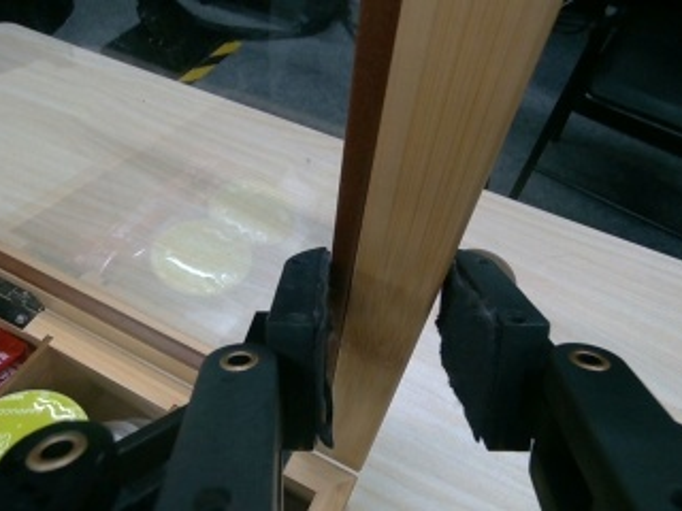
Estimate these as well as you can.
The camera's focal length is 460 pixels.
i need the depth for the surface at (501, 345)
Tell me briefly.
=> 2.8 inches from the camera.
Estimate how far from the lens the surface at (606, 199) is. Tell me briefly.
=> About 47.6 inches from the camera.
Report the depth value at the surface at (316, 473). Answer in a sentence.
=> It's roughly 7.1 inches from the lens.
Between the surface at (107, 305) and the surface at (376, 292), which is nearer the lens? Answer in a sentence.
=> The surface at (376, 292) is closer to the camera.
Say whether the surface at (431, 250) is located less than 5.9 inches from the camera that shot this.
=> Yes
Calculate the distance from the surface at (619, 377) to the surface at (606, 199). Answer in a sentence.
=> My estimate is 52.4 inches.
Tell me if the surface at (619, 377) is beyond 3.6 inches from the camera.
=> No
